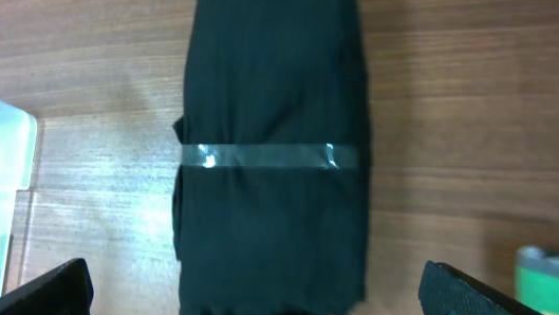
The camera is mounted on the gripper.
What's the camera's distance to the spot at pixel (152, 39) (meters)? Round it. About 0.28 m.
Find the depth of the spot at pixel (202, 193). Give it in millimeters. I'd estimate 194 mm.
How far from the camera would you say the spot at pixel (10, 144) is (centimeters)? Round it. That's 30 cm.
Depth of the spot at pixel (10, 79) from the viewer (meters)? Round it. About 0.32 m.
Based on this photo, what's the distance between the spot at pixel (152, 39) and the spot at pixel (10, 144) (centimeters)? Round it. 17 cm or so.
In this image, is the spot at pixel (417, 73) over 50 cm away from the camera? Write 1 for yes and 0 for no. 0
